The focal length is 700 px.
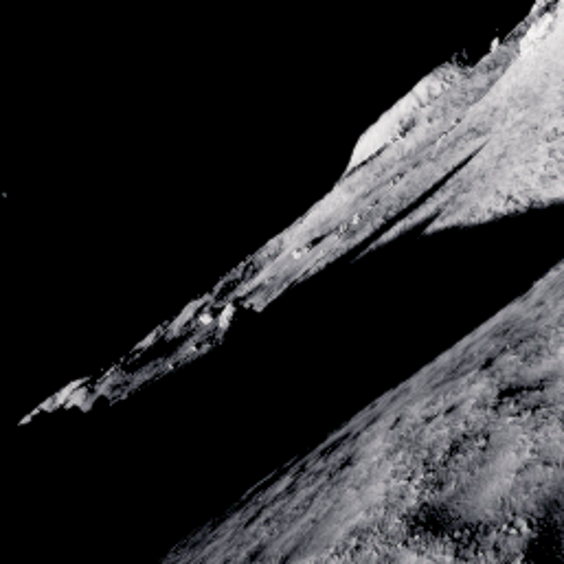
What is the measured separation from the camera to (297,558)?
7.22 metres

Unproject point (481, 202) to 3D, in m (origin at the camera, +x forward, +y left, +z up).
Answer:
(51.36, -15.30, 5.87)

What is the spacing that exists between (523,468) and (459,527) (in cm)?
67

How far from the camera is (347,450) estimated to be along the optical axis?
1179cm

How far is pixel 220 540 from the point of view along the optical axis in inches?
482

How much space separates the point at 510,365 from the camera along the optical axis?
8164mm

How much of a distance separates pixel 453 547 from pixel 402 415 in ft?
20.2

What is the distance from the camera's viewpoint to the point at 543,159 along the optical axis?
4717cm

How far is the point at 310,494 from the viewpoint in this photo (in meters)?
10.3

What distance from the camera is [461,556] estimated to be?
452 centimetres

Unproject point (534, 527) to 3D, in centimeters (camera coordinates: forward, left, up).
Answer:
(414, -158, -153)

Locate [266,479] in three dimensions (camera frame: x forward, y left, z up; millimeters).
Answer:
(17538, 245, -4950)

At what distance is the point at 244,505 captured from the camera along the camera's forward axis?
597 inches

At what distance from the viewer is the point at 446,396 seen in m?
9.50
